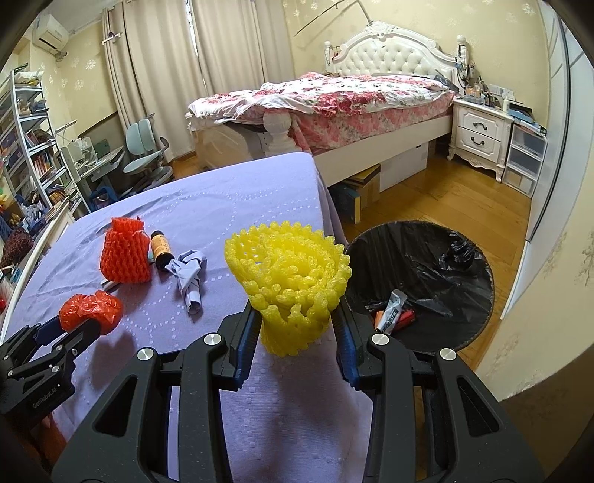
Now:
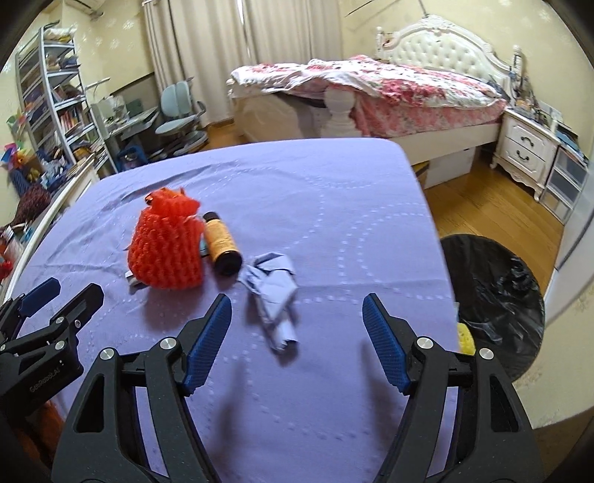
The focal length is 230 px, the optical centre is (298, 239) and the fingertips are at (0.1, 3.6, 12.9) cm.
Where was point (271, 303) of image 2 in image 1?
[182, 279]
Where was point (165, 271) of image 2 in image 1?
[122, 269]
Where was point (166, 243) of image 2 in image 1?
[122, 250]
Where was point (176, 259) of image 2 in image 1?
[129, 260]
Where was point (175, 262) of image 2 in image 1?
[128, 263]
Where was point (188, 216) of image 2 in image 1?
[135, 231]
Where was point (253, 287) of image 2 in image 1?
[175, 271]
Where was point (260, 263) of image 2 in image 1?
[183, 258]
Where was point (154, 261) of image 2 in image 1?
[115, 262]
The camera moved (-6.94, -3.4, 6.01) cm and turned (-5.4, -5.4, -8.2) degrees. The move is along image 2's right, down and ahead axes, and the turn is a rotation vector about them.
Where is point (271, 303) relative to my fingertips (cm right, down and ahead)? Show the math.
Match in image 1: (182, 279)
Lens distortion: too large to triangulate
Estimated depth ~ 13.0 cm
Right of the camera ~ -1.6 cm
Down from the camera ~ 3.8 cm
From the fingertips = (right, down, depth) - fingertips = (-1.6, 3.8, 13.0) - (0.1, 3.6, 12.9) = (-1.7, 0.2, 0.1) cm
If I closed now, would that point be between the fingertips? yes
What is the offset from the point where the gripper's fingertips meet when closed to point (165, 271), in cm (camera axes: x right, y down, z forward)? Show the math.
Match in image 1: (122, 269)
Lens distortion: significant, but it mostly cancels in the depth
Without the rotation = (122, 269) rotated by (5.4, 5.4, 8.2) degrees = (154, 224)
Parallax in y = 224 - 271 = -47 px
Pixels from centre = 224 - 239 = -15 px
Depth = (focal length * move down - pixels from centre * move ahead) / parallax = (230 * (-3.4) - (-15) * 6.01) / (-47) = (-782 - (-90.15)) / (-47) = -691.85 / (-47) = 14.7 cm
Right of the camera ~ -9.8 cm
Down from the camera ~ 2.3 cm
From the fingertips = (right, down, depth) - fingertips = (-9.8, 2.3, 14.7) - (0.1, 3.6, 12.9) = (-9.9, -1.3, 1.8) cm
If I closed now, would that point be between the fingertips? no
